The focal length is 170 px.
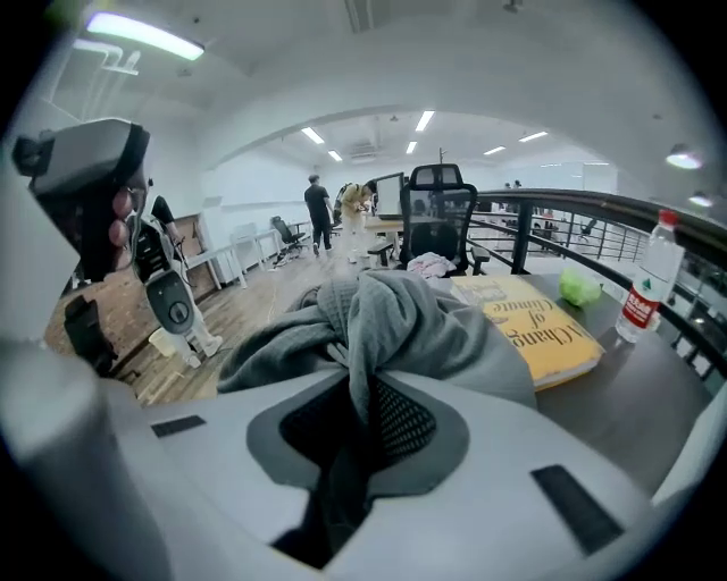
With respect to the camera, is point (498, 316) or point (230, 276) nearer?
point (498, 316)

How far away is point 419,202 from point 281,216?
4.77m

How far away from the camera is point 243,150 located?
181.9 centimetres

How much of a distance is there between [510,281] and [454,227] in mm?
853

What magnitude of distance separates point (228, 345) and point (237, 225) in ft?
9.29

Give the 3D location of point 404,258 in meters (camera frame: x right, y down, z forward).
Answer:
(0.290, -0.198, 1.191)

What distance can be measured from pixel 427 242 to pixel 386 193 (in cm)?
90.6

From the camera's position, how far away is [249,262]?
131.75 inches

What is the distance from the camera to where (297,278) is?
2.63 meters

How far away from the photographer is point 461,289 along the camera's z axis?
10.90 inches

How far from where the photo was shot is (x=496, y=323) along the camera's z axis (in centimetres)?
18.9

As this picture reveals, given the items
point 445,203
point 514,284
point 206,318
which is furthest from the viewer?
point 206,318

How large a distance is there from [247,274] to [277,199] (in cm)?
247.7

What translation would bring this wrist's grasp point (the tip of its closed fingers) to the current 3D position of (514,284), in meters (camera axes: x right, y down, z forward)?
(0.292, -0.056, 0.158)

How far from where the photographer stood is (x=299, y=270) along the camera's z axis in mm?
2941

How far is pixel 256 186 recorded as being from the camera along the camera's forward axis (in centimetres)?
339.1

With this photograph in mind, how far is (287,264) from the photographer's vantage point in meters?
3.35

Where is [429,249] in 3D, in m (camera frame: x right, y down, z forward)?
(0.446, -0.250, 1.104)

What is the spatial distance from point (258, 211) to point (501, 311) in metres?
4.78

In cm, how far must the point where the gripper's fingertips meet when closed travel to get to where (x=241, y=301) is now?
270.2

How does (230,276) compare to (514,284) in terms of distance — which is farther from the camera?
(230,276)

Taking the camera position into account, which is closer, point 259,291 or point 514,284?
point 514,284

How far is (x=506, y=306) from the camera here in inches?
8.40

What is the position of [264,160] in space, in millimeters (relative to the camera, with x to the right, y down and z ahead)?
(-2603, -3257, 3463)

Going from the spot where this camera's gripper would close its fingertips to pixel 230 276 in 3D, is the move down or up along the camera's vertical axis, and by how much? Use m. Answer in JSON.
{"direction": "up", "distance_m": 0.232}

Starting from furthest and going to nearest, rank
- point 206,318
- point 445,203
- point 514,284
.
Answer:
point 206,318, point 445,203, point 514,284

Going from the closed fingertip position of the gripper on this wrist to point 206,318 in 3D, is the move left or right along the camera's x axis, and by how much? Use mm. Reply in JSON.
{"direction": "left", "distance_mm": 2157}
